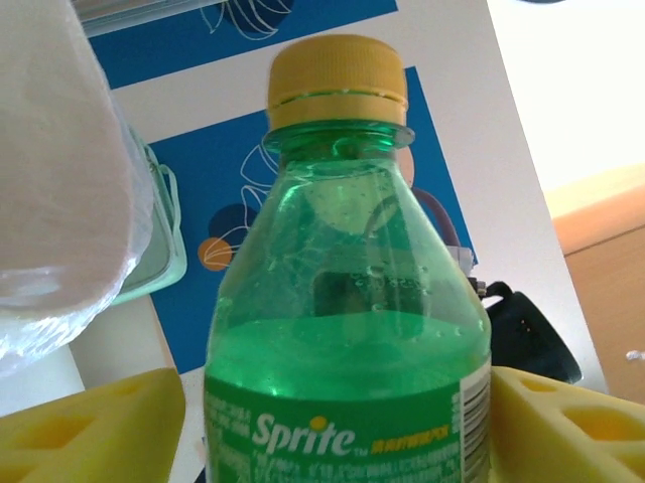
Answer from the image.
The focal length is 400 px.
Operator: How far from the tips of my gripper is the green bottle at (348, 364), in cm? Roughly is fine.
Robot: 3 centimetres
